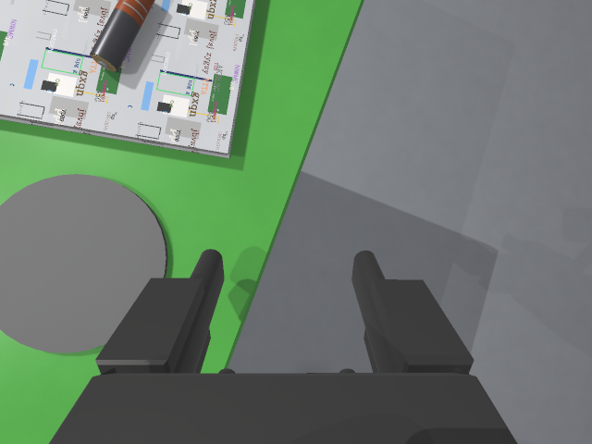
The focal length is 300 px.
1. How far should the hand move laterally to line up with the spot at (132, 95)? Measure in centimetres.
I'd say 8.9 cm left.
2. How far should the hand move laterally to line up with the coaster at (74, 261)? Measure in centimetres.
I'd say 11.9 cm left.
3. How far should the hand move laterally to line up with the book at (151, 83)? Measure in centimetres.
I'd say 7.9 cm left.
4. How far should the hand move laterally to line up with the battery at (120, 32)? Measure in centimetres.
I'd say 9.0 cm left.
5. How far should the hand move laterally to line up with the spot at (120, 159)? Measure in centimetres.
I'd say 9.9 cm left.
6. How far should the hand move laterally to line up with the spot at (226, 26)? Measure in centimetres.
I'd say 3.7 cm left.
